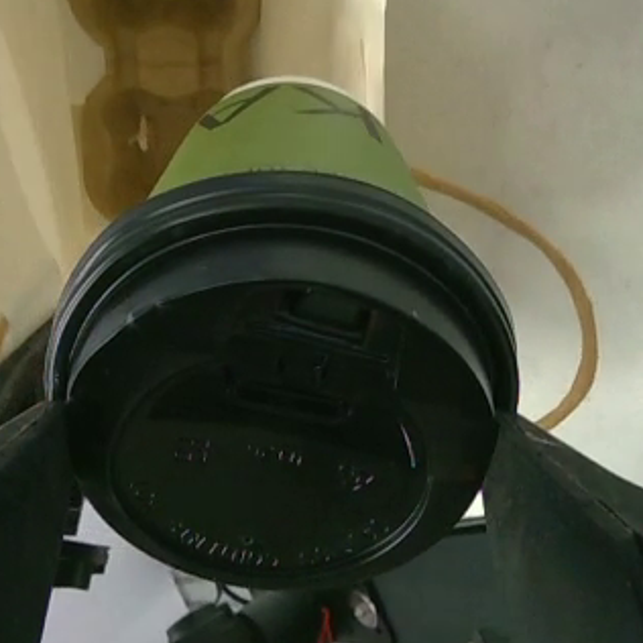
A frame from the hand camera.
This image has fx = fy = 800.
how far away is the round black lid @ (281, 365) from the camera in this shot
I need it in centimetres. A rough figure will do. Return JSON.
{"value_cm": 13}
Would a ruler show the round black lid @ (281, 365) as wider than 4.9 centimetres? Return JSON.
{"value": true}
